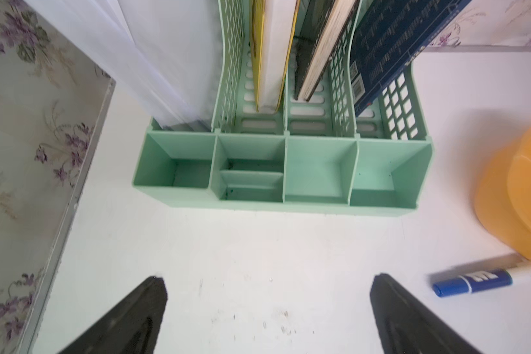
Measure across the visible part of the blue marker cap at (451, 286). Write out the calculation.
True size ≈ 4.0 cm
Opposite edges: (433, 290), (467, 284)
Size in pixels = √((467 - 433)² + (290 - 284)²) = 35 px
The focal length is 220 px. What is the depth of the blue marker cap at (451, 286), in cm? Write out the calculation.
Depth = focal length × true size / size in pixels = 220 × 4.0 / 35 = 25.1 cm
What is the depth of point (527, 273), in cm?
26.5
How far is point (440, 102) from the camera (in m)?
0.37
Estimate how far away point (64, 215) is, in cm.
35.2
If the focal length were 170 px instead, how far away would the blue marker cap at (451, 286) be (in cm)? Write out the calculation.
Depth = focal length × true size / size in pixels = 170 × 4.0 / 35 = 19.4 cm
